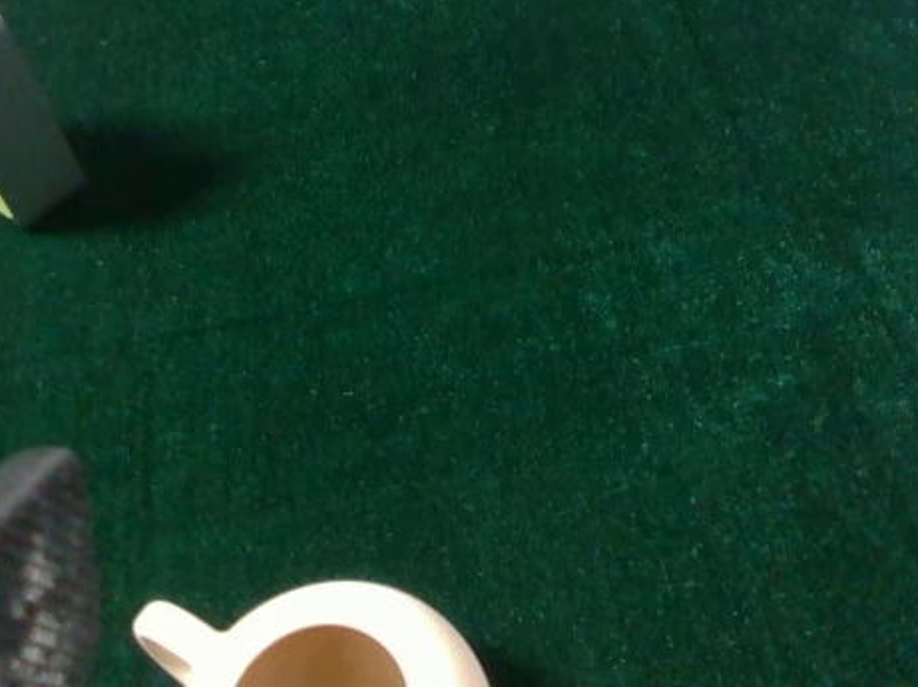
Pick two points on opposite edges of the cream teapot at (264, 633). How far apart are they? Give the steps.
Real span ≈ 9.0 cm
Edge pixels: (134, 633), (455, 633)
Span in the image = 455 - 134 = 321 px
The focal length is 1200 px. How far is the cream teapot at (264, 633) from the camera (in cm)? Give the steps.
Distance from the camera = focal length × real span / span in the image = 1200 × 9.0 / 321 = 33.6 cm
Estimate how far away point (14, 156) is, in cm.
47.7
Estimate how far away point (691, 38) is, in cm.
54.8
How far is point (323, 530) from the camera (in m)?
0.41
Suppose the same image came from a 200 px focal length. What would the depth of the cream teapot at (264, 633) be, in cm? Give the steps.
Distance from the camera = focal length × real span / span in the image = 200 × 9.0 / 321 = 5.6 cm
